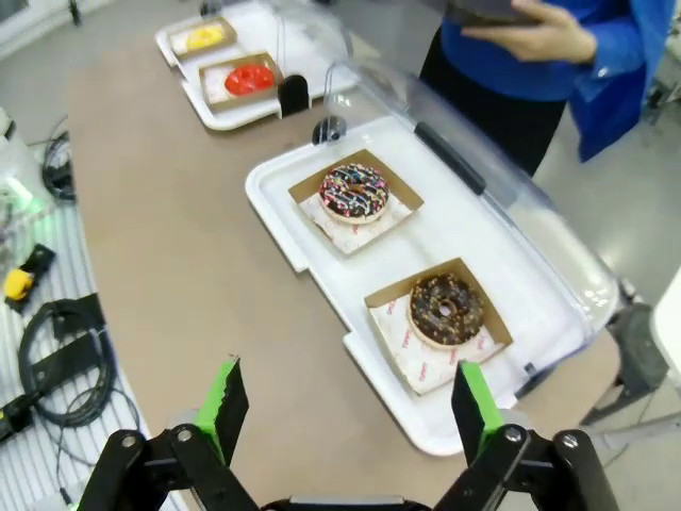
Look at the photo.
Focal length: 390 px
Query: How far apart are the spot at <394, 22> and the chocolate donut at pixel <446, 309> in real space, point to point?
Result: The 3D distance between the spot at <394, 22> and the chocolate donut at pixel <446, 309> comes to 2832 mm.
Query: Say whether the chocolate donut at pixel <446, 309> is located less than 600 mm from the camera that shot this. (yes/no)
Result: Yes.
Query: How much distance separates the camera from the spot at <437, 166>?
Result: Measured from the camera, the spot at <437, 166> is 588 mm away.
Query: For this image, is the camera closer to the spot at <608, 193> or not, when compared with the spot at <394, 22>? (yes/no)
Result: Yes.
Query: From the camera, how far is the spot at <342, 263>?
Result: The spot at <342, 263> sits 493 mm from the camera.
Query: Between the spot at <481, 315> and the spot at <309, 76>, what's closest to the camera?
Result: Of the spot at <481, 315> and the spot at <309, 76>, the one in front from the camera's view is the spot at <481, 315>.
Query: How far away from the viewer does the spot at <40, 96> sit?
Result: The camera depth at the spot at <40, 96> is 1909 mm.
